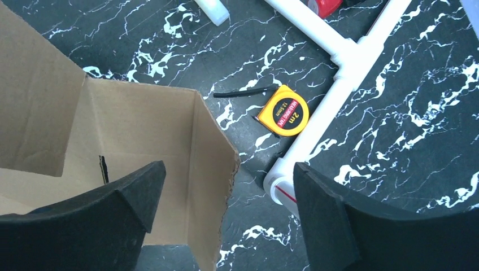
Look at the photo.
How far the fingers are from the white pipe at pixel [355, 58] (centimeters)? Reply in plain English. Straight-line range from the fingertips to the white pipe at pixel [355, 58]: 25.2 cm.
Would you say the yellow tape measure is less than 40 cm from the gripper's fingertips? Answer yes or no. yes
